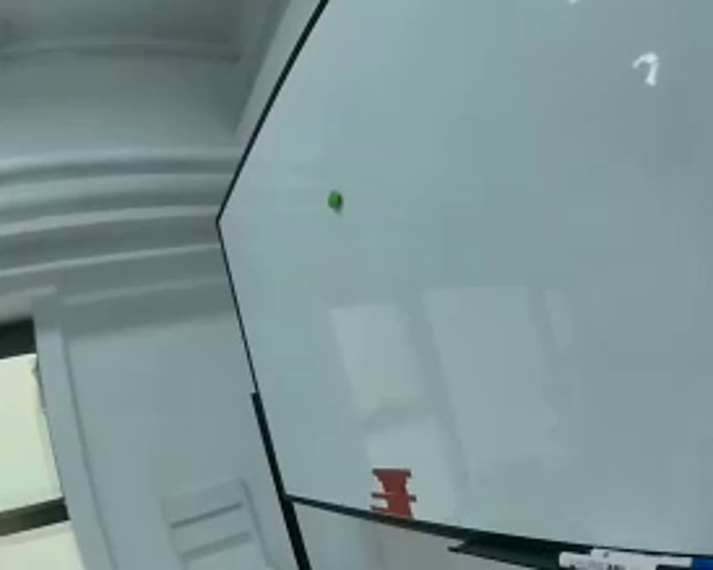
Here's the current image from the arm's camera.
Prompt: Tell me how far into the scene the spot at pixel 35,514 sits, measured from the camera.
Response: Its depth is about 1173 millimetres.

Prompt: Please tell me whether the spot at pixel 495,126 or the spot at pixel 131,326 is farther from the camera.
Response: Probably the spot at pixel 131,326.

Prompt: Could you estimate how far the spot at pixel 516,154 is from the camera?
Response: About 411 millimetres.

Prompt: Need depth of the spot at pixel 511,412 from the camera.
Response: Estimated at 422 millimetres.

Prompt: does the camera sit more than 620 millimetres from the spot at pixel 589,271
Response: No

Prompt: How far is it from the spot at pixel 537,477 over to the spot at pixel 35,514?
Response: ~1909 millimetres

